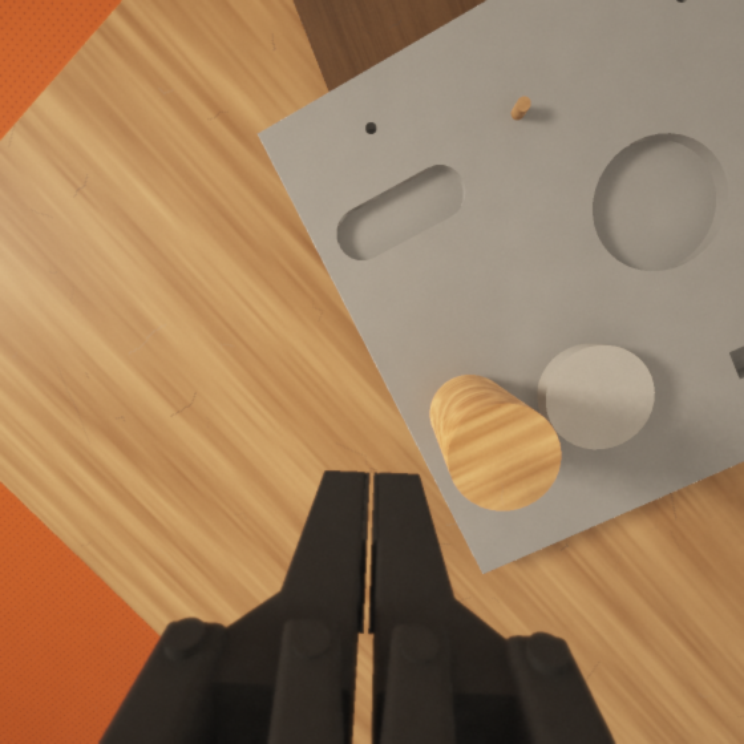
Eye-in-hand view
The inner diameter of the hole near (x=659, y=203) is 2 inches.
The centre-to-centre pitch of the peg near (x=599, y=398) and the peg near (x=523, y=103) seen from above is 5 inches.
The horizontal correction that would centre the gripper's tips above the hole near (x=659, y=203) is 6 inches.
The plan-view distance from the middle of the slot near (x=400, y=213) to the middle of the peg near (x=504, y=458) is 3 inches.
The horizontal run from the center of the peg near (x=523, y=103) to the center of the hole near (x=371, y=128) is 2 inches.
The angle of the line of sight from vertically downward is 9°.
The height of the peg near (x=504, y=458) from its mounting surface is 2 inches.
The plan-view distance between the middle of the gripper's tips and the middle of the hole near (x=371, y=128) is 5 inches.
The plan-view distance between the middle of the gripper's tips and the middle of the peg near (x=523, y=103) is 5 inches.
